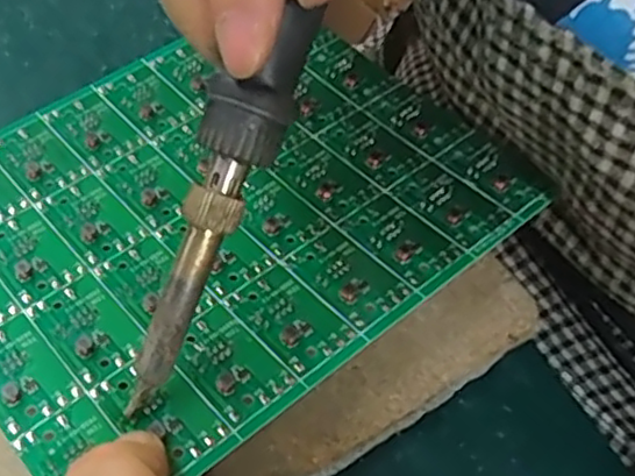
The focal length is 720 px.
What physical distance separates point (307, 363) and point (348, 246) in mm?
40

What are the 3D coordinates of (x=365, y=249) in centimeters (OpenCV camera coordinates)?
(1.2, 0.3, 20.6)

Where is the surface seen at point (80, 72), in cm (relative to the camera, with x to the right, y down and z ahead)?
(-9.1, -6.3, 26.5)

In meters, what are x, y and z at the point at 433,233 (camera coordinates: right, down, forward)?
(0.031, -0.001, 0.212)

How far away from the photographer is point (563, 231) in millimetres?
235

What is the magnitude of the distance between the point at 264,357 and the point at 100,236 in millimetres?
59

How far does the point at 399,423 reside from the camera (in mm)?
203

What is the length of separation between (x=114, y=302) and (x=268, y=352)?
4.3 cm

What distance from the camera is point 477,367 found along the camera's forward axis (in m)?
0.216

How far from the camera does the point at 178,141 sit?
223mm

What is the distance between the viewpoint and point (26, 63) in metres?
0.261

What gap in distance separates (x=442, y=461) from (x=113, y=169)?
0.420 ft

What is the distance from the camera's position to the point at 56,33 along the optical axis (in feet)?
0.896

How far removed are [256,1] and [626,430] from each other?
23.6 centimetres

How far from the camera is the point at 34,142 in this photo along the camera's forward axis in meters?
0.214

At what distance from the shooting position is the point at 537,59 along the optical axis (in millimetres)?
181

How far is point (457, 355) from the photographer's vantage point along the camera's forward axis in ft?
0.708
